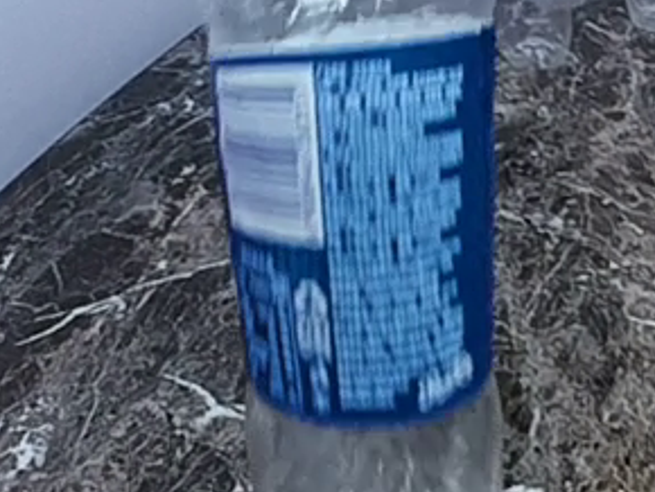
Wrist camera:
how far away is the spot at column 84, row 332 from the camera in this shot 0.486 meters
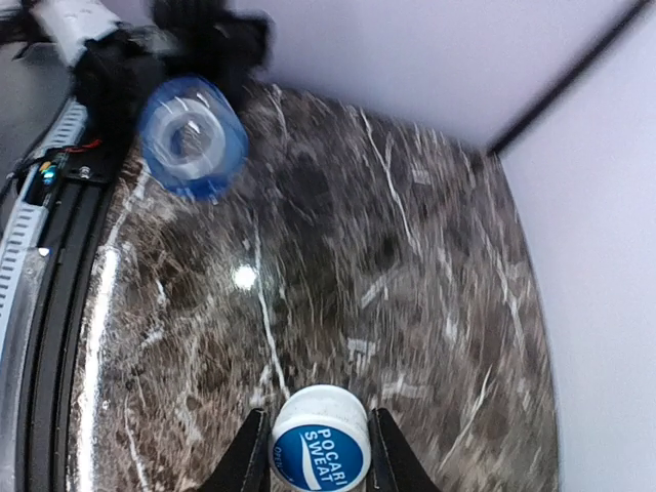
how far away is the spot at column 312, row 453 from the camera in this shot 0.082 meters
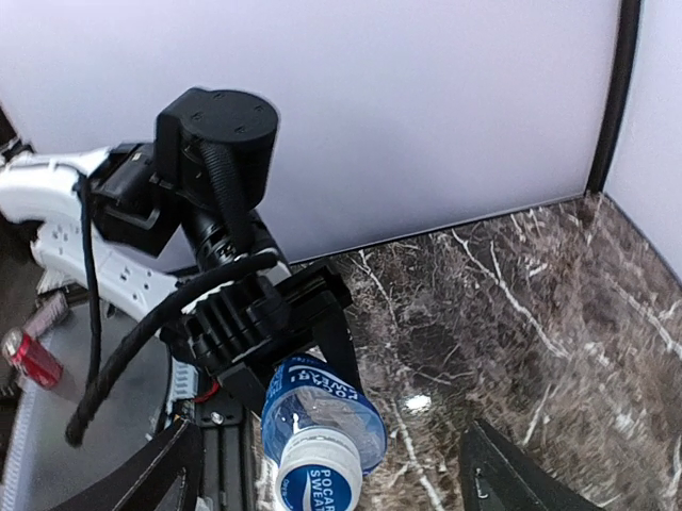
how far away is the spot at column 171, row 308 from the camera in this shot 0.118 meters
